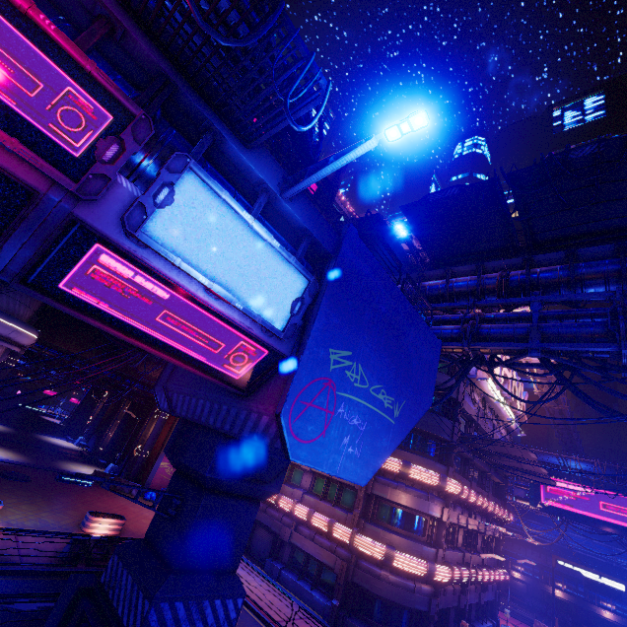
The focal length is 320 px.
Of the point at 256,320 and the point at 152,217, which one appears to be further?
the point at 256,320

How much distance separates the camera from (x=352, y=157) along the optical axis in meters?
6.06

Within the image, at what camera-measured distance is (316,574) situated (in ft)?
66.1

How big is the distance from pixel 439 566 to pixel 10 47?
2527cm

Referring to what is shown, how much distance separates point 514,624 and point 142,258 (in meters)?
47.2

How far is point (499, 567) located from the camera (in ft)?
92.9

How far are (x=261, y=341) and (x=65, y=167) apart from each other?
13.7ft

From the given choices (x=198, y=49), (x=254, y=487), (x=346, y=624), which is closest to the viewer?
(x=198, y=49)

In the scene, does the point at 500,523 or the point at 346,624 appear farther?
the point at 500,523

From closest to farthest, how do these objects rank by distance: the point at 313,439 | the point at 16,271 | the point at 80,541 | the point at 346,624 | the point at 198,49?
the point at 16,271, the point at 198,49, the point at 313,439, the point at 80,541, the point at 346,624

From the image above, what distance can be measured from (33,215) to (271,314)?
155 inches

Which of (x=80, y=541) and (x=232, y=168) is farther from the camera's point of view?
(x=80, y=541)

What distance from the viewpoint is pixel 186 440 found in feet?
31.9

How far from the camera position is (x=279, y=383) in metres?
7.14

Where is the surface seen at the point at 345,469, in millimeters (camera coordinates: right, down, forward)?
(817, 3990, 8062)

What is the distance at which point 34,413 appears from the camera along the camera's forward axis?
177 ft

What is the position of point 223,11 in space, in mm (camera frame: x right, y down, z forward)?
(-3613, -12098, 12630)

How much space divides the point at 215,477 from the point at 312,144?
16.2 metres

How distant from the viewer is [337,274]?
8.26 meters

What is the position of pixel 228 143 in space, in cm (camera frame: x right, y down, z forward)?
(-167, -334, 619)

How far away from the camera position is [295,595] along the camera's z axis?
1982 cm

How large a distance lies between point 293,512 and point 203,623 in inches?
607

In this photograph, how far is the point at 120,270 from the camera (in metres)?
5.10
